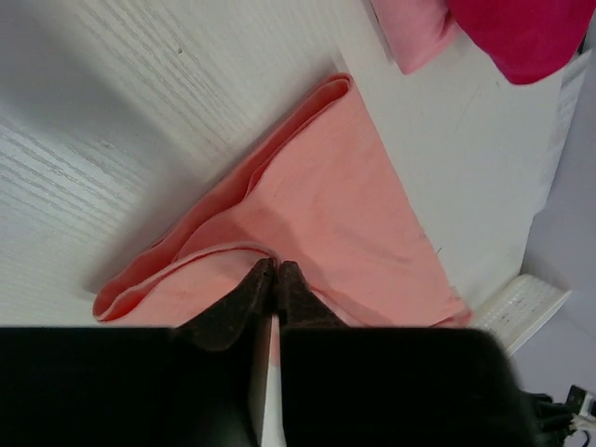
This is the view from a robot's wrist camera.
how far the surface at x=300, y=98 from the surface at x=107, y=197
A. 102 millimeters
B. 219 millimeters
A
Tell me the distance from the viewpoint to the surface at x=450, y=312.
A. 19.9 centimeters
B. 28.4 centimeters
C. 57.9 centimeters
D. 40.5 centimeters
C
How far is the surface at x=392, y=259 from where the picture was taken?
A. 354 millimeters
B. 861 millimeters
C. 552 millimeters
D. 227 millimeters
A
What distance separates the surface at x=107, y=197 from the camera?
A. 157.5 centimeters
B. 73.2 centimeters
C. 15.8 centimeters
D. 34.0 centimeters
C
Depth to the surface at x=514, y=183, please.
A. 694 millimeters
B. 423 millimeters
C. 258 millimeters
B
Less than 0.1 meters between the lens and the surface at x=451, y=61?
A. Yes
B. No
B
